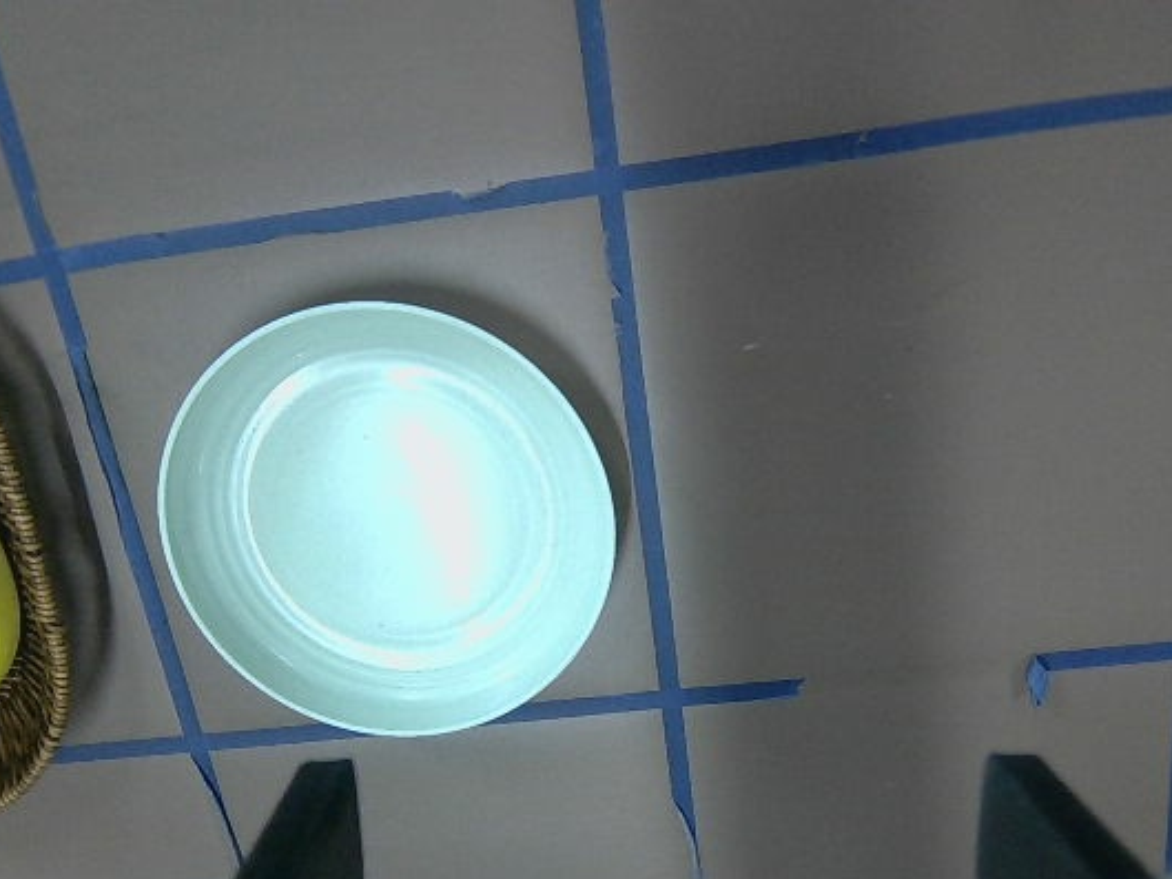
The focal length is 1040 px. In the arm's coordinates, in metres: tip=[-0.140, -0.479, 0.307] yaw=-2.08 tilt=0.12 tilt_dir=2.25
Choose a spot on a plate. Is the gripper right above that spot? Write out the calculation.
Plate: pixel (386, 514)
Going straight down, the gripper lands at: (665, 400)
Offset right in the picture ~ -0.124 m
Offset up in the picture ~ -0.049 m
Picture right, in the arm's axes = (cos(yaw), sin(yaw)) = (cos(-2.08), sin(-2.08)) = (-0.487, -0.873)
Picture up, in the arm's axes = (-sin(yaw), cos(yaw)) = (0.873, -0.487)
Move = offset right * picture right + offset up * picture up = -0.124 * (-0.487, -0.873) + (-0.049) * (0.873, -0.487) = (0.018, 0.132) m
New position = tip + move = (-0.140, -0.479) + (0.018, 0.132) = (-0.122, -0.347) m
Distance to move = sqrt(0.018**2 + 0.132**2) = 0.133 m
Lined up (within 0.02 m)? 0.133 >= 0.02, so no
